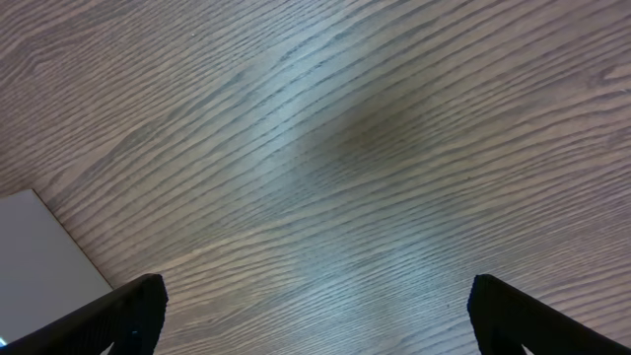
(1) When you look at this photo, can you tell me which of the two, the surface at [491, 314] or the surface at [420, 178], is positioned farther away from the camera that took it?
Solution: the surface at [420, 178]
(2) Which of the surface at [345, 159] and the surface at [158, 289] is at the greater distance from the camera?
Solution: the surface at [345, 159]
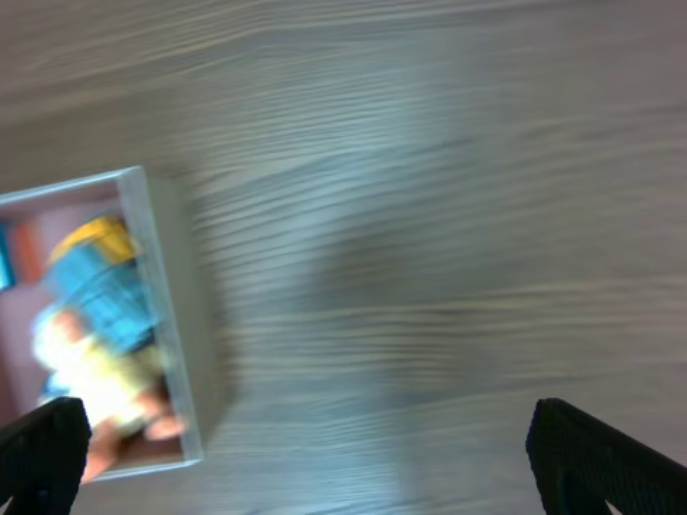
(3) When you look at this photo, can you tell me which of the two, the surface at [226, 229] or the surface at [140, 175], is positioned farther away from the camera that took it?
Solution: the surface at [226, 229]
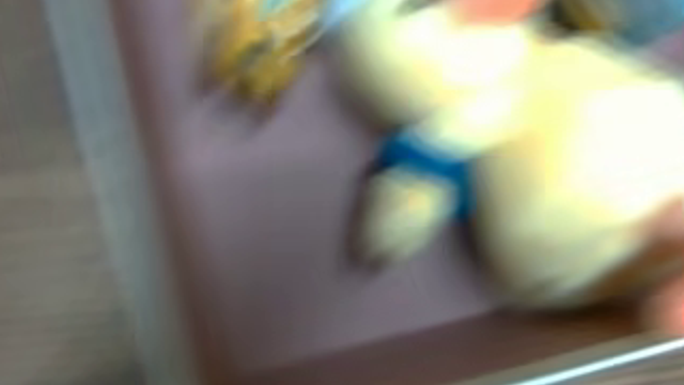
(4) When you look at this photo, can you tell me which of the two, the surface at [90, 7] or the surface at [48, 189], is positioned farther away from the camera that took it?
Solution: the surface at [48, 189]
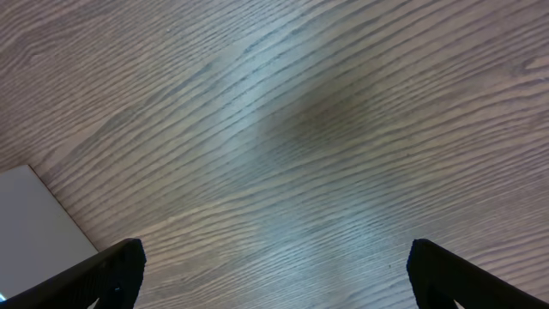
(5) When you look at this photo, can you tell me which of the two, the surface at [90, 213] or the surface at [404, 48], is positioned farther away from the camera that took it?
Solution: the surface at [90, 213]
